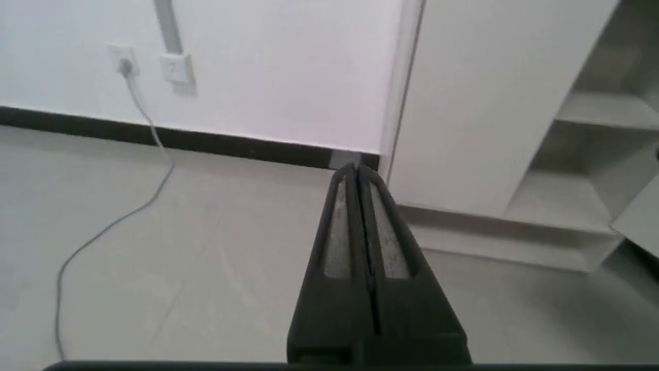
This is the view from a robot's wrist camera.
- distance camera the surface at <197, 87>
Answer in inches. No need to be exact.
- Approx. 39 in.
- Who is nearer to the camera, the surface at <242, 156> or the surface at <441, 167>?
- The surface at <441, 167>.
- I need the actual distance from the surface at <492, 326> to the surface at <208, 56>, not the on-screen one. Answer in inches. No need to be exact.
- Approx. 38 in.
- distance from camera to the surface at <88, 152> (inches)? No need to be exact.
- Approx. 43 in.
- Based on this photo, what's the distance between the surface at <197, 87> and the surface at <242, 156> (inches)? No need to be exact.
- Approx. 10 in.
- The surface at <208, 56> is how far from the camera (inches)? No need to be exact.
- Approx. 36 in.
